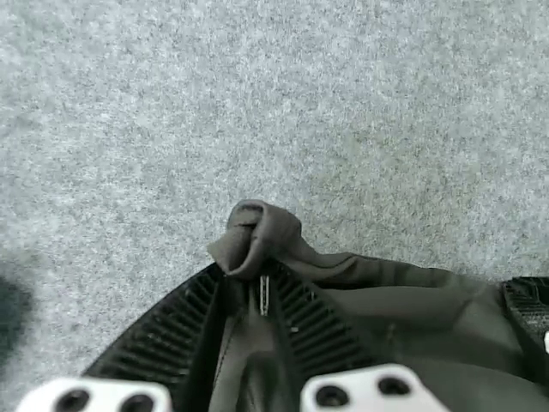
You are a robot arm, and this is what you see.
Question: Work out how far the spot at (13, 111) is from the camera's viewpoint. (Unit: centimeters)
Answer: That's 21.6 cm.

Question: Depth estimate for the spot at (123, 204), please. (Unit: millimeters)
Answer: 216 mm, roughly.

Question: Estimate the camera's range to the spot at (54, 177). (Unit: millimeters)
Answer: 215 mm, roughly.

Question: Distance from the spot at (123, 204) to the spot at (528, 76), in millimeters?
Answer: The distance is about 245 mm.

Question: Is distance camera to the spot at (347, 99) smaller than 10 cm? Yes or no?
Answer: no

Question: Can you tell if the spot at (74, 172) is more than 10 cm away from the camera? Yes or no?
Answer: yes

